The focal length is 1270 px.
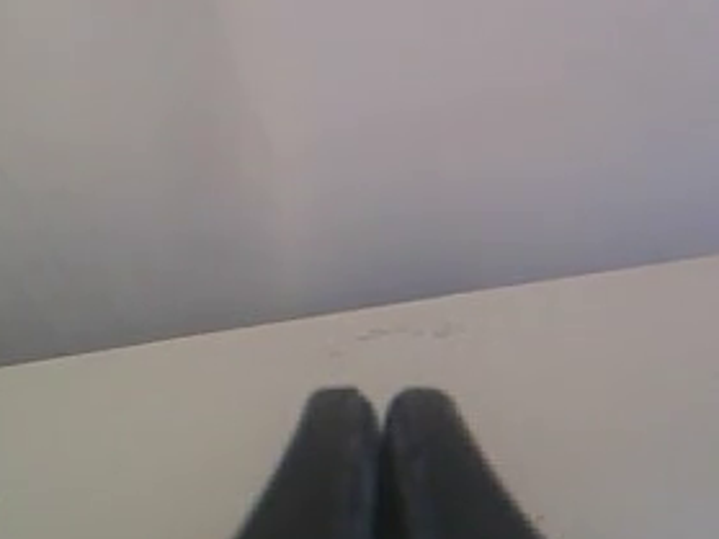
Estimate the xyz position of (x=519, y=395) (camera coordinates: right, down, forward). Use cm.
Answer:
(9.1, 7.2, 73.8)

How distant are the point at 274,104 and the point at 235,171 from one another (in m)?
0.062

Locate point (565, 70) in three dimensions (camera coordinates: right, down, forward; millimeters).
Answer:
(127, -122, 775)

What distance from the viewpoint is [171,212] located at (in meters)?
0.883

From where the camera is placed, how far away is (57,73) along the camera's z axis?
827 millimetres

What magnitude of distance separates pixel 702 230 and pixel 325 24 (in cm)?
28.5

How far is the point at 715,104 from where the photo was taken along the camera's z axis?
0.780m

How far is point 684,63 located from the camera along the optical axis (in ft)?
2.505

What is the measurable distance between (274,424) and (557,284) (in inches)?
7.74

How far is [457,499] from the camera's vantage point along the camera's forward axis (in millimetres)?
99

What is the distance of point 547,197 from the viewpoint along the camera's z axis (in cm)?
83.6

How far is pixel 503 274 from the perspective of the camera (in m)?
0.879

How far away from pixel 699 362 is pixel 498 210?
186 millimetres

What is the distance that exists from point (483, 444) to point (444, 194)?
0.635 ft

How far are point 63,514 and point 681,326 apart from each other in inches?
15.01

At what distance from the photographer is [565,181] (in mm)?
827

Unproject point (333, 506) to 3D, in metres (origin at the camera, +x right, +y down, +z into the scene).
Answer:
(-0.002, 0.018, 0.098)

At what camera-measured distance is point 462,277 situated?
0.884 m
